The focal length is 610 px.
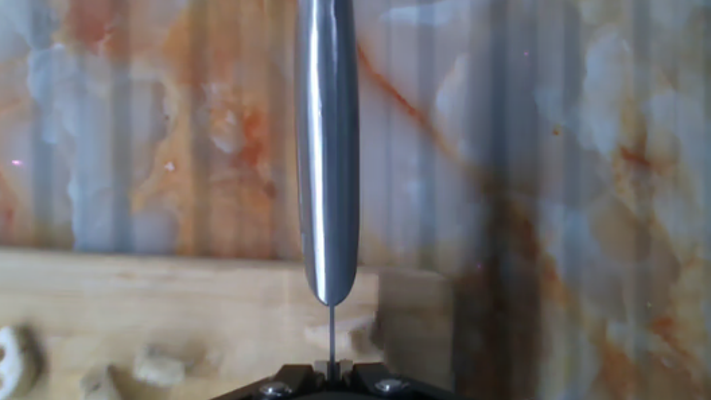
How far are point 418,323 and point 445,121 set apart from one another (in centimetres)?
10.9

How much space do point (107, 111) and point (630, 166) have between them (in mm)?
283

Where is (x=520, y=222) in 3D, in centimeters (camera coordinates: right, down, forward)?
(9.0, 1.3, 33.5)

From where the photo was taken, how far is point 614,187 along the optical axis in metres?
0.34

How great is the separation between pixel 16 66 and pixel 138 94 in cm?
6.2

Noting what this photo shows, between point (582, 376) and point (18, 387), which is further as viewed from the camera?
point (582, 376)

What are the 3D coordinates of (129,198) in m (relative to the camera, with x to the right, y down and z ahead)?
(-0.117, -0.001, 0.315)

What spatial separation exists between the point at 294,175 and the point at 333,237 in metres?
0.17

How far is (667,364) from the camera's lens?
0.34m

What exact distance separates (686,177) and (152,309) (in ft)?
0.97

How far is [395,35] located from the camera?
0.33 m

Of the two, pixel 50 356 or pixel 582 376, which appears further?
pixel 582 376

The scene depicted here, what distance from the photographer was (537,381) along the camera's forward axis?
336mm

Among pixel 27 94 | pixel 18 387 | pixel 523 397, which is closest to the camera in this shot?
pixel 18 387

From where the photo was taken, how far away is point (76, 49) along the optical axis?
12.30 inches

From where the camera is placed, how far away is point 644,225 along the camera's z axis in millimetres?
341

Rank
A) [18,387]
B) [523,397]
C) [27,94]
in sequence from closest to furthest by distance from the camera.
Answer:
[18,387] < [27,94] < [523,397]

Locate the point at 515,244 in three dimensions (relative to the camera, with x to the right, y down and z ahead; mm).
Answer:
(87, 24, 334)

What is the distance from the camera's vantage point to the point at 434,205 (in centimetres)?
33.0

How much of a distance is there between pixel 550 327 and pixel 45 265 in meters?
0.26

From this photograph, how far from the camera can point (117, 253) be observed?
12.12 inches

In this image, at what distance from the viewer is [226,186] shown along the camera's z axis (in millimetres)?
320
